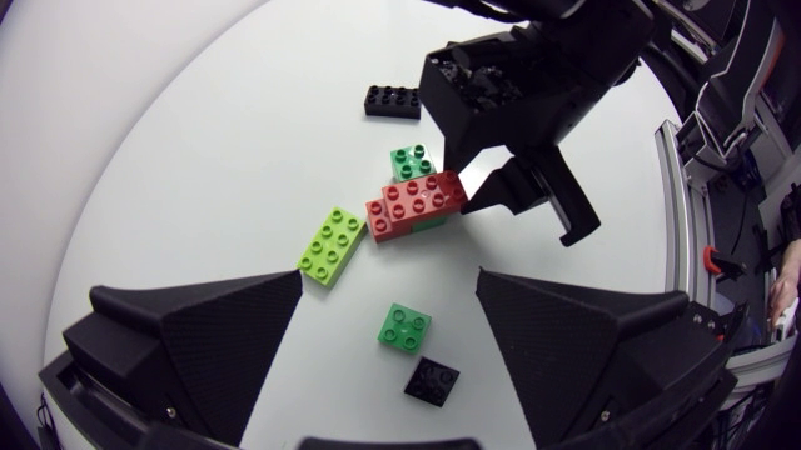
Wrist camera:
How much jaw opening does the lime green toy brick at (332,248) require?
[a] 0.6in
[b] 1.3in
[b]

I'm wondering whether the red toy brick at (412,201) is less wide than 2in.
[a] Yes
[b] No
[a]

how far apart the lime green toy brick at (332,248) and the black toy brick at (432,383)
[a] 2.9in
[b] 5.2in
[b]

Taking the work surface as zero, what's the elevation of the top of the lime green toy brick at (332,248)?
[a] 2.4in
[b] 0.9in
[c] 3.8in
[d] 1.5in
[b]

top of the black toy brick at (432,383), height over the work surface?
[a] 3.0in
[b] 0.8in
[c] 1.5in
[b]

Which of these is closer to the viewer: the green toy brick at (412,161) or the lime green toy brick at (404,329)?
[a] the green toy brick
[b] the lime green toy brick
[b]

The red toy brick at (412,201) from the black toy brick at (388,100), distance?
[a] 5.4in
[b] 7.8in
[a]

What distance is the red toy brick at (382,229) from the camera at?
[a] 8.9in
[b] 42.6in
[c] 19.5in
[a]

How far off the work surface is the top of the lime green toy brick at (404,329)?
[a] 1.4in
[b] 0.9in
[b]

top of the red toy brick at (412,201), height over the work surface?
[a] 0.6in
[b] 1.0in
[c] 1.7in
[c]

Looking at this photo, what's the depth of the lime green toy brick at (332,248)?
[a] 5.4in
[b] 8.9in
[b]

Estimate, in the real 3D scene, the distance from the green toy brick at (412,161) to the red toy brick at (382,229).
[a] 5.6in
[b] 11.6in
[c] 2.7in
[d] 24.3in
[c]

